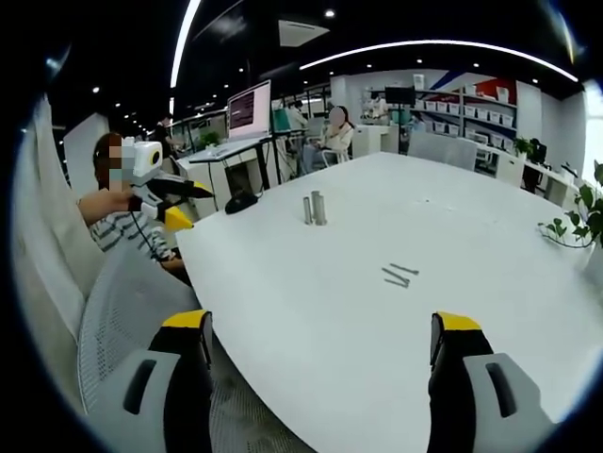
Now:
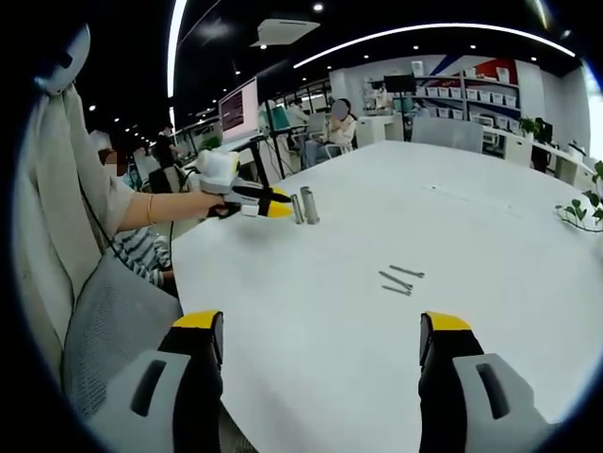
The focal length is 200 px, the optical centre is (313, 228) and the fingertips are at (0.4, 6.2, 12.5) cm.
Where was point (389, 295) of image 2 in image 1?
[389, 287]
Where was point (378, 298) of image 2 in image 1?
[380, 291]
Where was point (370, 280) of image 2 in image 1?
[373, 276]
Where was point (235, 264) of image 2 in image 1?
[248, 257]
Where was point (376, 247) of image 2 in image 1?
[377, 247]
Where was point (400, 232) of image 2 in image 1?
[398, 237]
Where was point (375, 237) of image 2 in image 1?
[376, 239]
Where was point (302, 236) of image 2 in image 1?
[311, 235]
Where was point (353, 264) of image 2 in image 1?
[359, 261]
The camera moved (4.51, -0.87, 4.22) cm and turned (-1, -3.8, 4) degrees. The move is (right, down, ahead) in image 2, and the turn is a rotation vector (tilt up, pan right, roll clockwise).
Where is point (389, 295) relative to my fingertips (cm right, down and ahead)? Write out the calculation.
Match in image 1: (389, 287)
Lens distortion: too large to triangulate
Estimated depth ≈ 22.7 cm
Right of the camera ≈ 9.5 cm
Down from the camera ≈ 8.3 cm
Offset = (right, down, depth) - fingertips = (9.5, 8.3, 22.7) - (0.4, 6.2, 12.5) = (9.1, 2.1, 10.2) cm
Between the fingers? no
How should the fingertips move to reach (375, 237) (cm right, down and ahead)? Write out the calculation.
Match in image 1: (376, 239)
Lens distortion: too large to triangulate
Estimated depth ≈ 33.0 cm
Right of the camera ≈ 10.6 cm
Down from the camera ≈ 1.4 cm
Offset = (right, down, depth) - fingertips = (10.6, 1.4, 33.0) - (0.4, 6.2, 12.5) = (10.2, -4.8, 20.5) cm
Between the fingers? no
